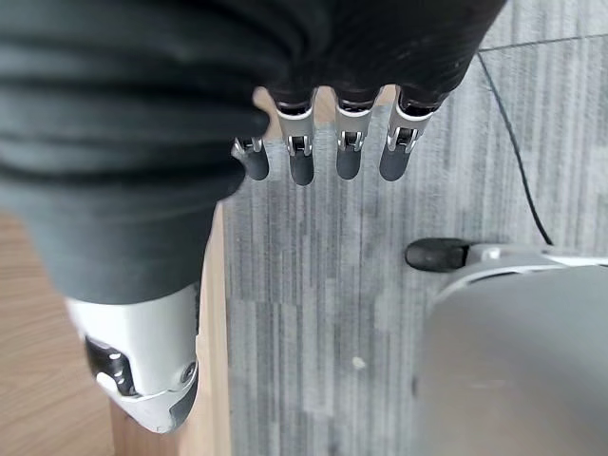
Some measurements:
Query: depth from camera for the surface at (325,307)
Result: 0.672 metres
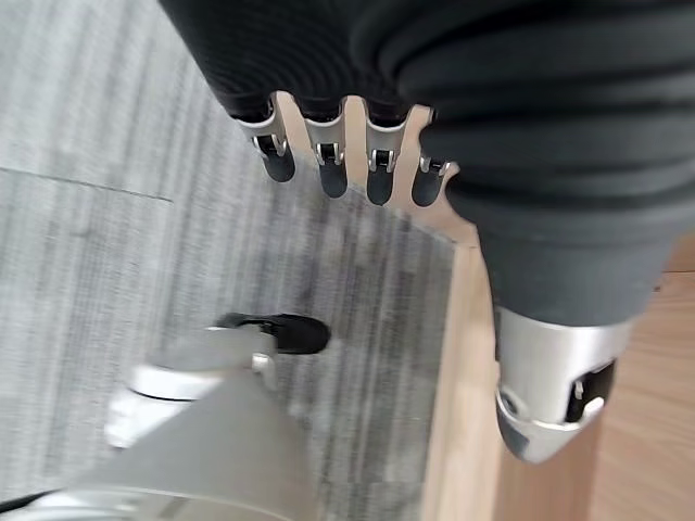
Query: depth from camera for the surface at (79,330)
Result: 0.525 metres
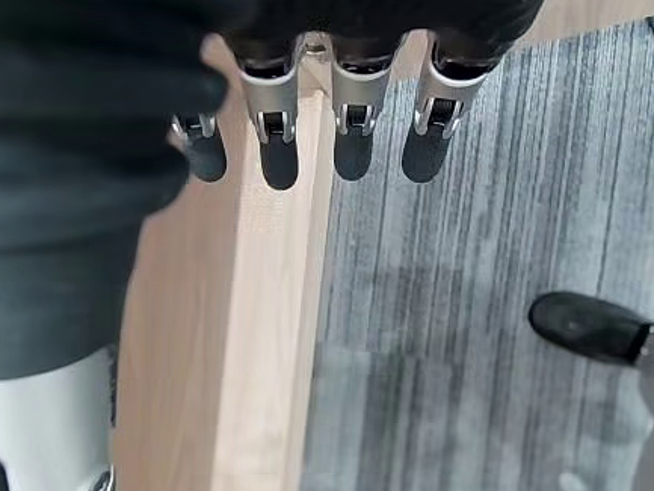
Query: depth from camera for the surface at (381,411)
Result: 0.656 metres
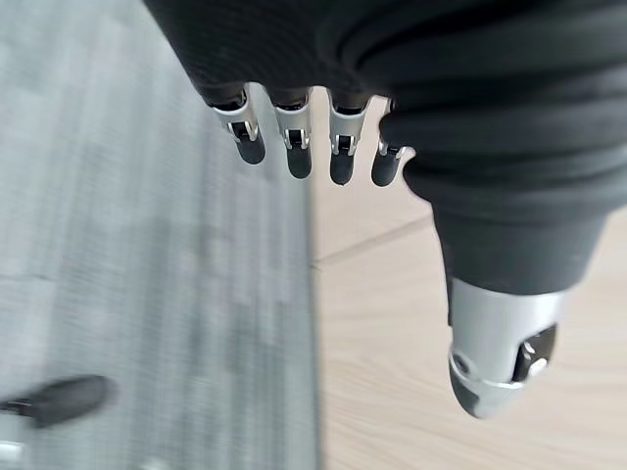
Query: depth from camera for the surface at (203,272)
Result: 0.646 metres
